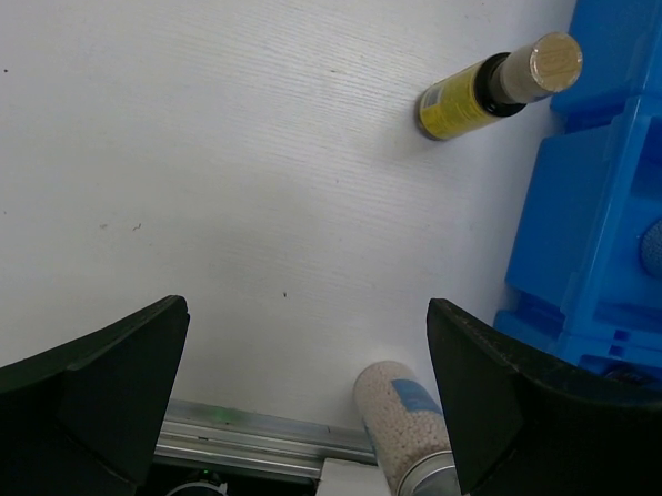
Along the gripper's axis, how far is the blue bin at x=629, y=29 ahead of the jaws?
Around 21.0 centimetres.
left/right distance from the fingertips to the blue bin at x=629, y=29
Right by 20.3 centimetres.
